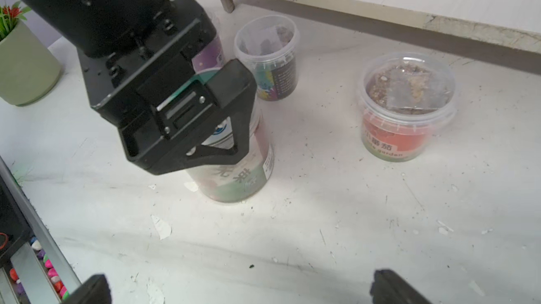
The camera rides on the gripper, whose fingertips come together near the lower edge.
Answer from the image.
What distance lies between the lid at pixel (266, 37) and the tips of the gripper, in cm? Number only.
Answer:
24.4
